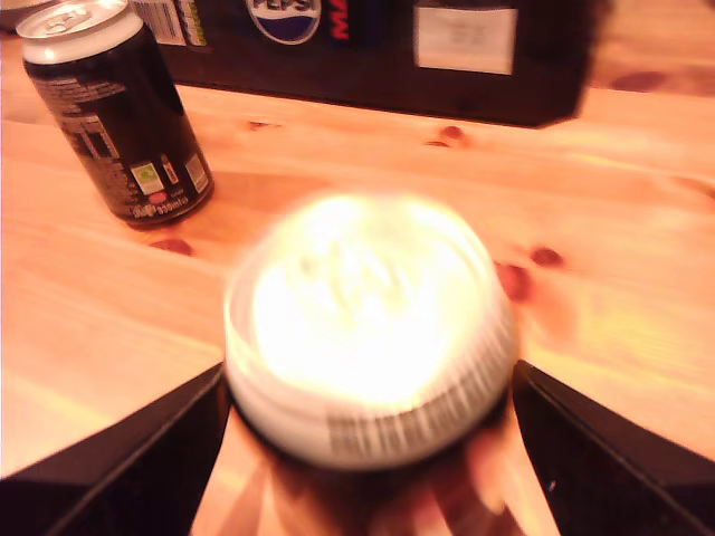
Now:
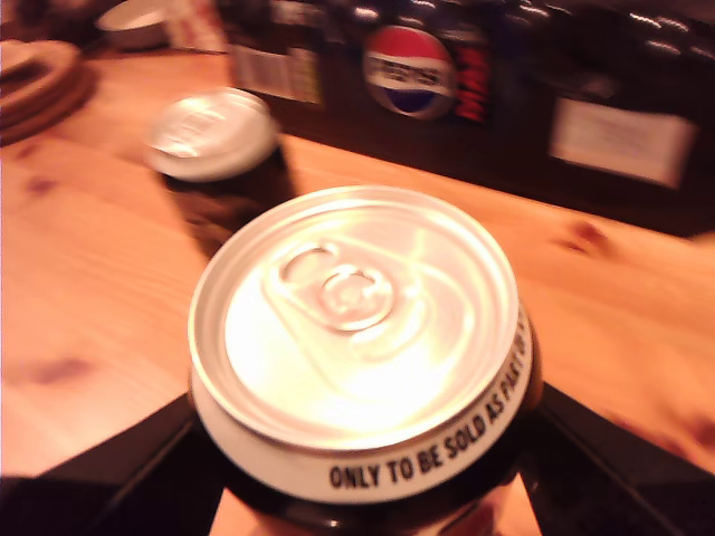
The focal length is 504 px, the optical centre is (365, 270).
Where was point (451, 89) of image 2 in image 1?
[318, 10]
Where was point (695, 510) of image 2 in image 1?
on the gripper
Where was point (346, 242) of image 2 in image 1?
out of view
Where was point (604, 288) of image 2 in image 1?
[467, 171]
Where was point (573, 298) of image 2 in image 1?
[440, 181]
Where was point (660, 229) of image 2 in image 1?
[513, 123]
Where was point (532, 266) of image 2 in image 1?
[406, 162]
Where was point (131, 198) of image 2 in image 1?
[20, 149]
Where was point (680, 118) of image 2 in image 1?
[510, 9]
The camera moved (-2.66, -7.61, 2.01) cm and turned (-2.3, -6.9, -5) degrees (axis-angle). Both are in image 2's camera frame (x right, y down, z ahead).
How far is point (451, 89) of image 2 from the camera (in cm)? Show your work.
Same point in image 1: (318, 10)
Lens distortion: small
Corrected for the turn = (318, 10) rotated by (2.3, 6.9, 5) degrees = (403, -16)
Parallax in y = -16 - 89 = -105 px
Pixels from centre = -16 - 270 = -286 px
Depth = (focal length * move down - pixels from centre * move ahead) / parallax = (504 * (-7.61) - (-286) * 2.01) / (-105) = (-3835.44 - (-574.86)) / (-105) = -3260.58 / (-105) = 31.1 cm
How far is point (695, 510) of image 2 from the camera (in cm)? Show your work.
Same point in image 1: it moves with the camera, so can't triangulate
Depth: about 6.5 cm
